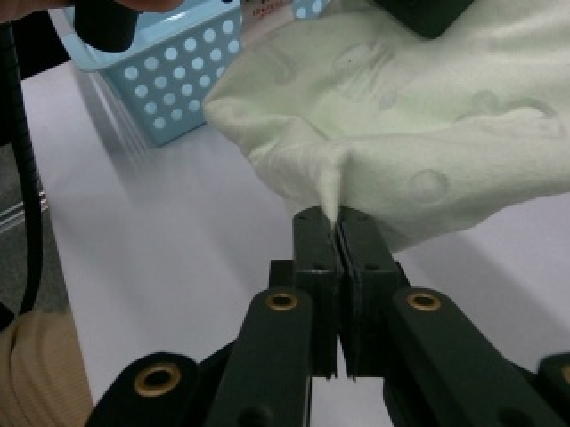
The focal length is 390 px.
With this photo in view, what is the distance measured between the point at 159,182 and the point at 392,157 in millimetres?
229

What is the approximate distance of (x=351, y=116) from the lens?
0.138 meters

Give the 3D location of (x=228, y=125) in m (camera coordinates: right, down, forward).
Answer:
(-0.021, -0.034, 0.149)

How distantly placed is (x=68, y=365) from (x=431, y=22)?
36.5 cm

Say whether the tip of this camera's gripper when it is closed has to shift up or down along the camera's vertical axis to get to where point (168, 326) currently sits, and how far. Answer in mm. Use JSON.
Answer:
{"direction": "down", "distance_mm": 59}

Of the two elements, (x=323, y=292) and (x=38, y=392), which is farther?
(x=38, y=392)

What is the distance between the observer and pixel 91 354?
0.738 ft

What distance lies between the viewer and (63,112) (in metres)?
0.377

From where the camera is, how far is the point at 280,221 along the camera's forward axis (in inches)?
9.97

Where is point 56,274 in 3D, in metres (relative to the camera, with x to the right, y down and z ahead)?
(-0.617, 0.166, 1.060)

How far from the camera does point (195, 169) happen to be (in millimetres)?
297

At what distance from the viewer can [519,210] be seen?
0.734ft

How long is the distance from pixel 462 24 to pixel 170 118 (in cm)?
23.1

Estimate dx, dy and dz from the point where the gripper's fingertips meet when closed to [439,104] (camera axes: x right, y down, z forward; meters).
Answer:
(0.037, -0.041, 0.009)

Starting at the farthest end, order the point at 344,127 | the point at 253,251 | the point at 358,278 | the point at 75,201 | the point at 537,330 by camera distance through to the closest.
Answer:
1. the point at 75,201
2. the point at 253,251
3. the point at 537,330
4. the point at 344,127
5. the point at 358,278

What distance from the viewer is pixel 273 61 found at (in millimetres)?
144

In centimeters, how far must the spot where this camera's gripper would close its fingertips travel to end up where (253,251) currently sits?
13.7

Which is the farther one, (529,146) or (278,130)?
(278,130)

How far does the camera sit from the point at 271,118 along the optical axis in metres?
0.142

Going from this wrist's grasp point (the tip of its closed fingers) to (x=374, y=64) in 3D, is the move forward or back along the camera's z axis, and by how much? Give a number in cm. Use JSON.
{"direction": "forward", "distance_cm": 2.3}

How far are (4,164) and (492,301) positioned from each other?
1.664 metres

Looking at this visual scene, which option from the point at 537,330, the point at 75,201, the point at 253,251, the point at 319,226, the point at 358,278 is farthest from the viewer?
the point at 75,201

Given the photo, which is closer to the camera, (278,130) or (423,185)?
(423,185)

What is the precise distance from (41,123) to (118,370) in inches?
10.66

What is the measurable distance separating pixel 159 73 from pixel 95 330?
0.173 metres

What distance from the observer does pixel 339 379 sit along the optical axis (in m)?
0.190

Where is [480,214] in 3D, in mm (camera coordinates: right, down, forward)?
(55, 0, 107)
